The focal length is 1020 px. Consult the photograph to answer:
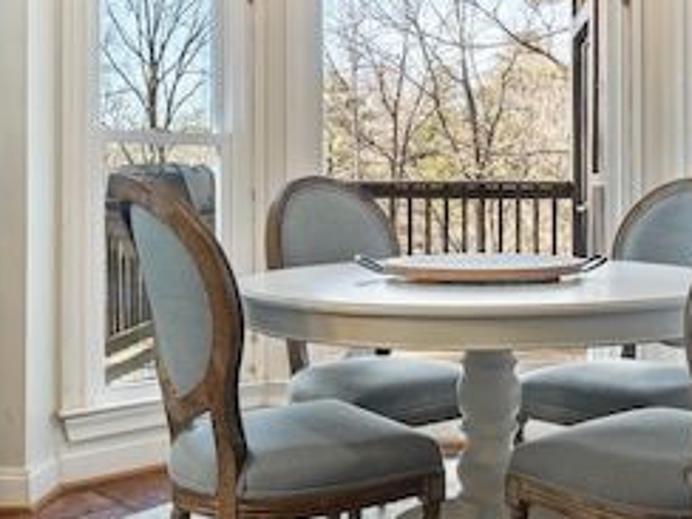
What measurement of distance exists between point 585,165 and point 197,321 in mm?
2181

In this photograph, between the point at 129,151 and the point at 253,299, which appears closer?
the point at 253,299

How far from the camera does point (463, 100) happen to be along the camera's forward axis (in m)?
4.58

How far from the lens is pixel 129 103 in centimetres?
357

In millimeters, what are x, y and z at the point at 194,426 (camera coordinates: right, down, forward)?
(-300, 340, 2161)

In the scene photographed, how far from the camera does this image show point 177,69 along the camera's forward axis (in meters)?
3.66

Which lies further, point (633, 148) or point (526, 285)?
point (633, 148)

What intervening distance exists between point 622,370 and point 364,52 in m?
2.02

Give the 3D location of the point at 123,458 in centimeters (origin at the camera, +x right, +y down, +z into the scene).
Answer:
(-72, 66, 356)

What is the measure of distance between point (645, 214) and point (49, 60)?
1.89 meters

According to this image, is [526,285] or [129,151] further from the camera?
[129,151]

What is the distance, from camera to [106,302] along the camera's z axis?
356 centimetres

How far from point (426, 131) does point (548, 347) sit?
114 inches

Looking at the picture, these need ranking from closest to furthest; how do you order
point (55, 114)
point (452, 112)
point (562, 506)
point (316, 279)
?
point (562, 506) < point (316, 279) < point (55, 114) < point (452, 112)

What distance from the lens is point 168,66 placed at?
143 inches

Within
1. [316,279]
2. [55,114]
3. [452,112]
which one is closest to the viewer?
[316,279]

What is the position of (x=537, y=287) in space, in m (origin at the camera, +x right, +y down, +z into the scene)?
(0.40, 0.06, 2.08)

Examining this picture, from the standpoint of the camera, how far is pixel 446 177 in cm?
479

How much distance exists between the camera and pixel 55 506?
10.6 ft

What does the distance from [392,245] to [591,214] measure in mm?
900

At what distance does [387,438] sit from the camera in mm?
2007

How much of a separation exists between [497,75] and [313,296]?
2.79m

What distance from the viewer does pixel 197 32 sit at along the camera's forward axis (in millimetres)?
3689
